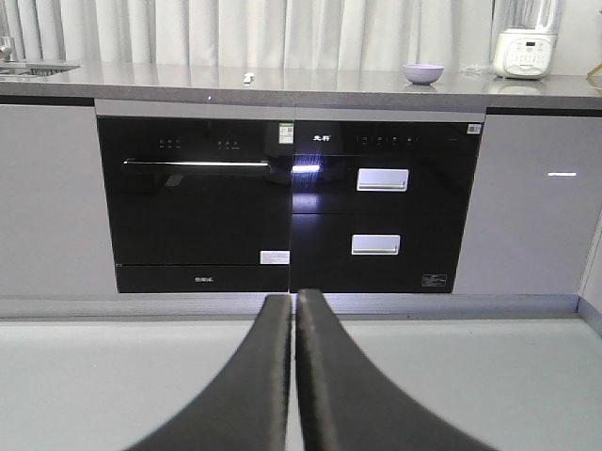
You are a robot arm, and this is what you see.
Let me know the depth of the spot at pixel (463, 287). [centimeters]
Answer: 168.0
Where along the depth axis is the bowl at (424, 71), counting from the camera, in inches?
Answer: 59.3
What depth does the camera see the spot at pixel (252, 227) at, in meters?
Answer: 1.547
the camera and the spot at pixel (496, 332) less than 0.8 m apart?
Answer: No.
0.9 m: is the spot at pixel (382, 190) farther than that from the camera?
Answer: Yes.
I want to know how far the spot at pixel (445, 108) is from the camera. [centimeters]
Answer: 141.5
